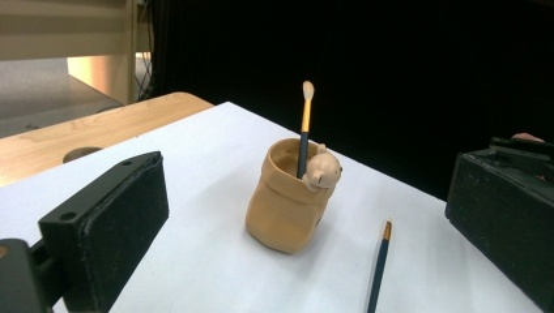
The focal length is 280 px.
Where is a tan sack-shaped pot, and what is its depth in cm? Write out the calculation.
Location: (288, 205)
Opposite edges: (258, 182), (323, 210)
Size in the image = √((323 − 258)² + (210 − 182)²) = 71 px
Actual size ≈ 6.1 cm
Depth = focal length × actual size ÷ size in the image = 280 × 6.1 ÷ 71 = 24.1 cm
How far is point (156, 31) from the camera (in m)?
1.298
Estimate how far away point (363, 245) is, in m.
0.293
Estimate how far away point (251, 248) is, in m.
0.253
